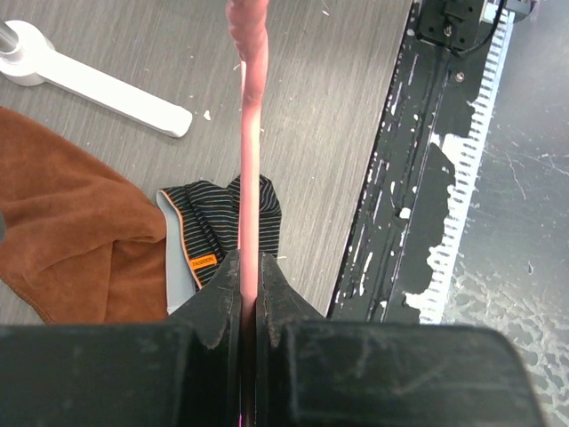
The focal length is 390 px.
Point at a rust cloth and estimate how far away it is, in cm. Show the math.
Position in the image: (78, 258)
Endpoints: (2, 279), (111, 170)
Size in the image = sqrt((111 - 2)^2 + (279 - 170)^2) = 154 px
Actual size: about 14.7 cm
Distance = focal length * actual size / size in the image = 390 * 14.7 / 154 = 37.2 cm
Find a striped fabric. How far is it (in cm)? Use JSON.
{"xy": [206, 204], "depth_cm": 39.1}
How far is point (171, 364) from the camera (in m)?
0.03
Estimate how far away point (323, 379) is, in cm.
3.2
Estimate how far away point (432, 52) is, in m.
0.46
